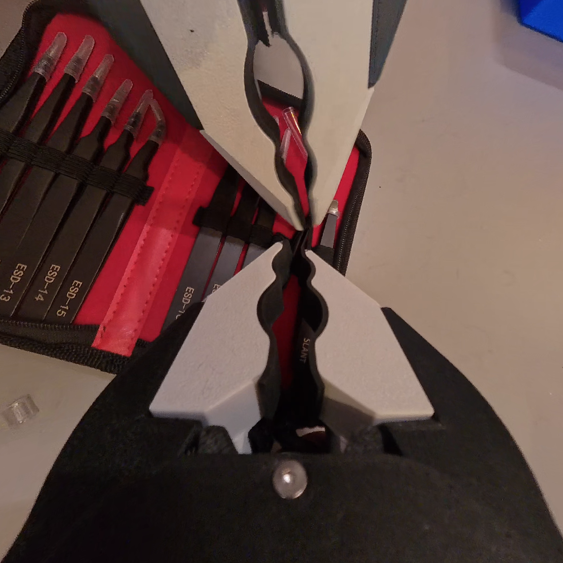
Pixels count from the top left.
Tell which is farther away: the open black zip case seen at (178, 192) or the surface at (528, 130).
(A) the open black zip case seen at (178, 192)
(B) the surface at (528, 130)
(B) the surface at (528, 130)
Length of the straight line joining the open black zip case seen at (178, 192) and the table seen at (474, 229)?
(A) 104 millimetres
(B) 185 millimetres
(B) 185 millimetres
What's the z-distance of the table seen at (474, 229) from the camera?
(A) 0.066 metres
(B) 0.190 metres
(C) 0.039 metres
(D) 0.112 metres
(B) 0.190 metres
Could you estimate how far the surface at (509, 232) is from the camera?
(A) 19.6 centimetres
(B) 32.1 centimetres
(A) 19.6 centimetres
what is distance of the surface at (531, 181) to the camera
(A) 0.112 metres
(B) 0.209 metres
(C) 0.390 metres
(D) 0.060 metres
(B) 0.209 metres
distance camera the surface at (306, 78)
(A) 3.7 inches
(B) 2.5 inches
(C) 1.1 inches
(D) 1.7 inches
(A) 3.7 inches
